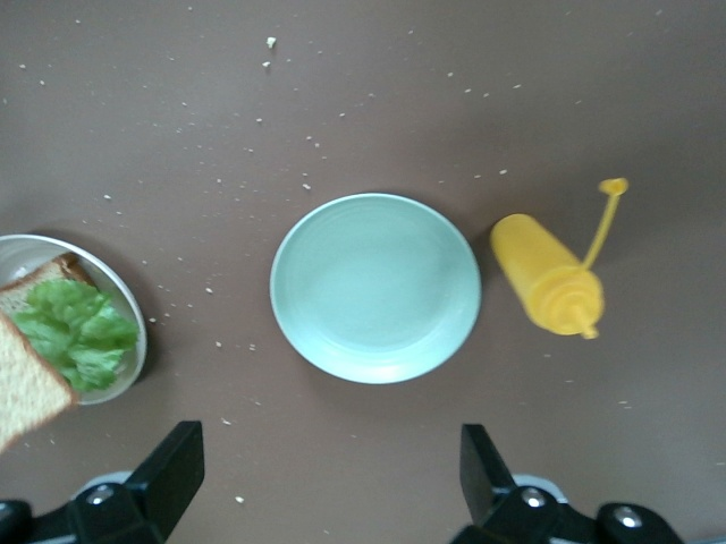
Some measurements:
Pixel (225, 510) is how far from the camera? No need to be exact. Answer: 58 cm
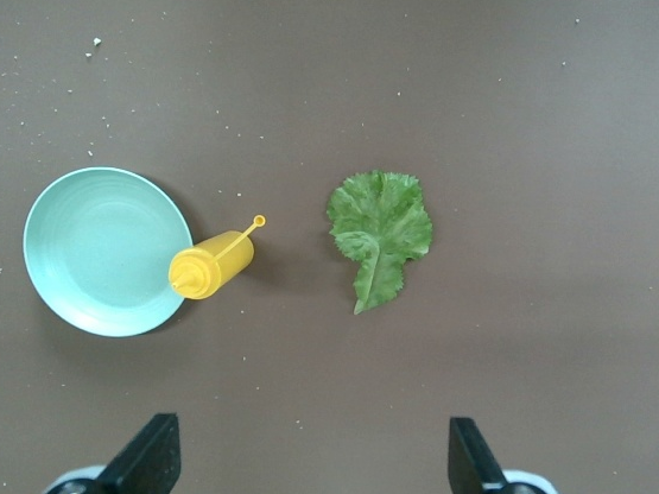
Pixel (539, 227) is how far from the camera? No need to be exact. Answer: 53 cm
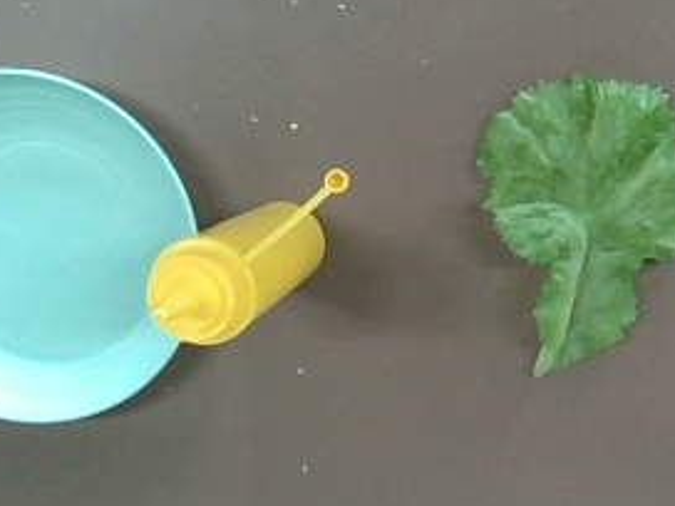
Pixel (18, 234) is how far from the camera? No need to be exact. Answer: 59 cm
